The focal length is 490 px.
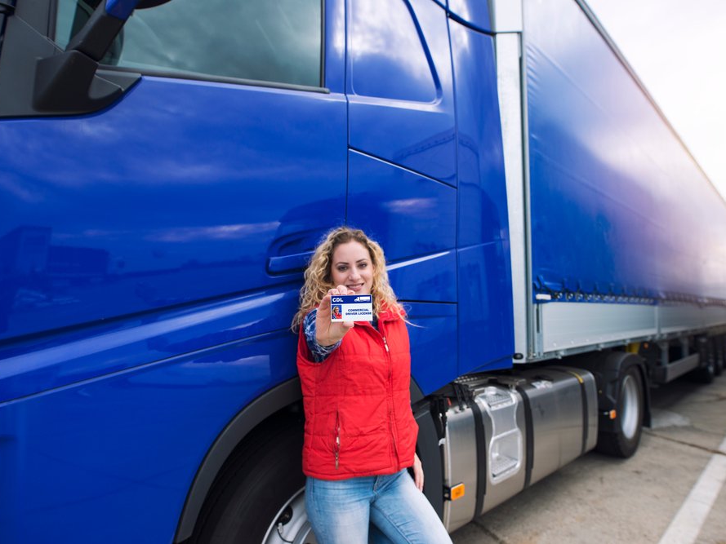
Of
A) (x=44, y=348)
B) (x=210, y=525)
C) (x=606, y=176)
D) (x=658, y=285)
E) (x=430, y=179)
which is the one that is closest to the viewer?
(x=44, y=348)

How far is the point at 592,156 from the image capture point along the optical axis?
4136 millimetres

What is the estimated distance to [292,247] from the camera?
5.69 ft

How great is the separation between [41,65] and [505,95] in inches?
99.3

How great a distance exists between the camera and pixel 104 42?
1.32m

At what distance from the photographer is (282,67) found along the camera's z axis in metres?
1.80

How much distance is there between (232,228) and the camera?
158 cm

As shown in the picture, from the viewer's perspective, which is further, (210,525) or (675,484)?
(675,484)

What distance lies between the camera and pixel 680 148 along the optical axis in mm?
7403

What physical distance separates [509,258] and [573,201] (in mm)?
1327

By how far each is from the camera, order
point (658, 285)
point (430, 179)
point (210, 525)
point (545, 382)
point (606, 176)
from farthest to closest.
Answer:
point (658, 285) → point (606, 176) → point (545, 382) → point (430, 179) → point (210, 525)

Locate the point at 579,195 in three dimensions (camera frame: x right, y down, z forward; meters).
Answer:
(1.72, -0.61, 3.86)

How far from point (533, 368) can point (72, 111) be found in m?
3.62

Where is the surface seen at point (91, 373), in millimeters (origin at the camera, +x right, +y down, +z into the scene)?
(-722, 272, 1310)

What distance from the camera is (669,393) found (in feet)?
28.9

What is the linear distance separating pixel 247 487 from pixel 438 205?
142 centimetres

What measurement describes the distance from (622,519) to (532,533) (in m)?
0.75

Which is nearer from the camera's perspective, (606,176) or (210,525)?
(210,525)

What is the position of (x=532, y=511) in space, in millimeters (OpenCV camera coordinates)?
(1239, 1750, 3539)

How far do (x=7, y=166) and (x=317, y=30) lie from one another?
47.3 inches

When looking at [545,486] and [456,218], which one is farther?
[545,486]

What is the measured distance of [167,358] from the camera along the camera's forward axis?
56.2 inches

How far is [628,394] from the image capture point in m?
4.83
